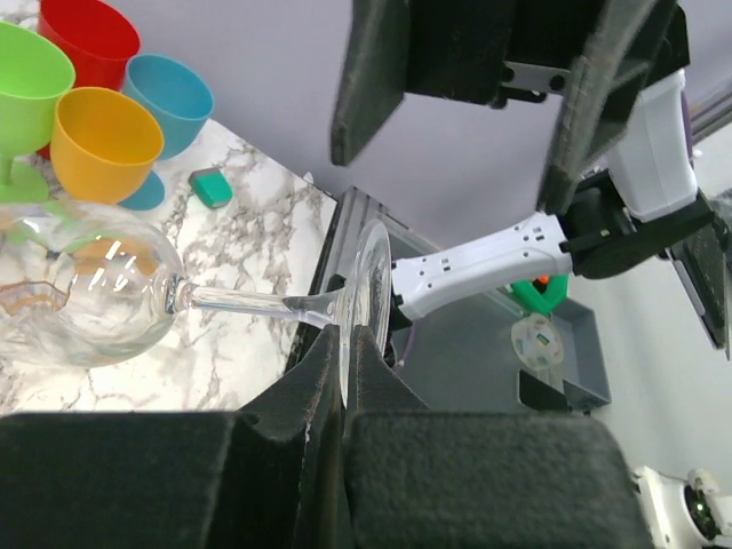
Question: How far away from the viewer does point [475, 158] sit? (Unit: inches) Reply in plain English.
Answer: Maybe 29.5 in.

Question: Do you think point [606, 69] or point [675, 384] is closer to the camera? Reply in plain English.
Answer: Point [606, 69] is closer.

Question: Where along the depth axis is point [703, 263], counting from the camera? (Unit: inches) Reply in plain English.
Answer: It's about 23.9 in away.

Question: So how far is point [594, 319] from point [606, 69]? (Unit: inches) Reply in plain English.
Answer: 112.3 in

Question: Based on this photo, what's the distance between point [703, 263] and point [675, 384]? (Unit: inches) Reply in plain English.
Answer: They're about 73.4 in apart.

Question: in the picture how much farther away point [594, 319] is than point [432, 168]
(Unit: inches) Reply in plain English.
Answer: That's about 73.9 in.

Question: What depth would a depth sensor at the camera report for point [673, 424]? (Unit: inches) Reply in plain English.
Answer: I'd estimate 80.2 in.

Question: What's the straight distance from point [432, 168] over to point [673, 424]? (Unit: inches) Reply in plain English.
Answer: roughly 78.5 in

